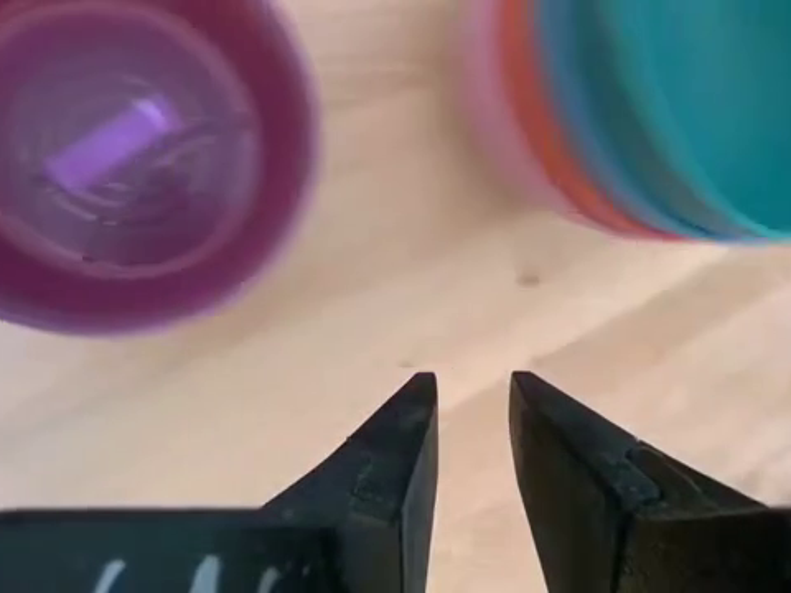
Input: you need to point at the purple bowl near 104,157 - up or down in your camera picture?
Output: It's up.
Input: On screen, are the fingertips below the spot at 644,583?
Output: No.
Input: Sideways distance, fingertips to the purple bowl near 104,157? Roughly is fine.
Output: 0.12 meters to the left, more or less.
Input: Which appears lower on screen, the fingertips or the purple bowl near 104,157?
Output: The fingertips are lower in the image.
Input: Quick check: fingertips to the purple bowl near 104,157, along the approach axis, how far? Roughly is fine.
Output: 0.08 meters forward.
